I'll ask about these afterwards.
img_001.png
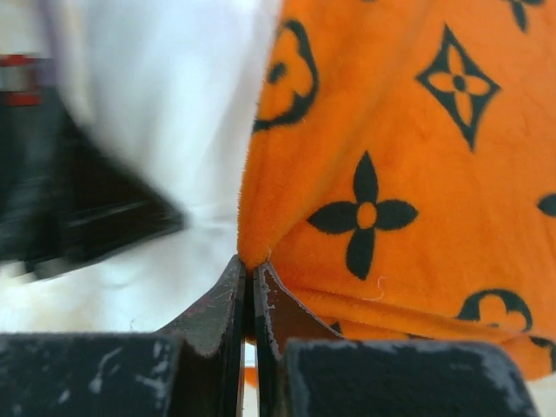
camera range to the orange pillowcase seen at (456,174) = 242 mm
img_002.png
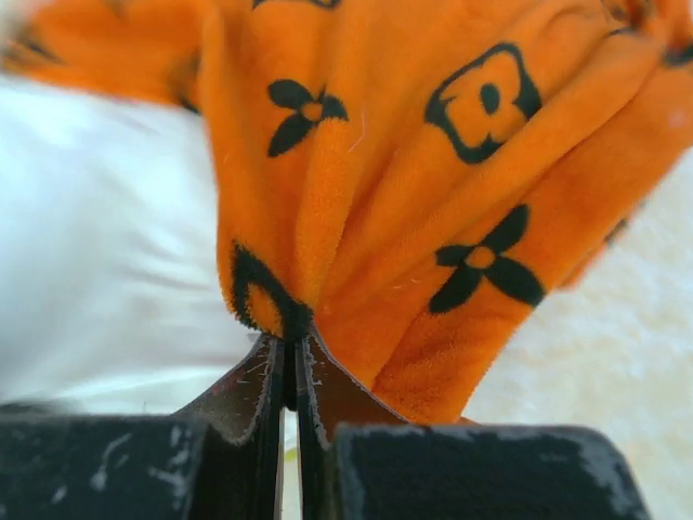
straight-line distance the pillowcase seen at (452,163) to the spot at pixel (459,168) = 6 mm
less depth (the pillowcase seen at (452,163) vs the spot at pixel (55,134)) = the pillowcase seen at (452,163)
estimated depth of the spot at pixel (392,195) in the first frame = 234 mm
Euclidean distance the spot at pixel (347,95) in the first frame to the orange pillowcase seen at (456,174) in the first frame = 88 mm
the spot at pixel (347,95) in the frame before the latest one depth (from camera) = 222 mm
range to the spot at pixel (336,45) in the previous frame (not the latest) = 222 mm
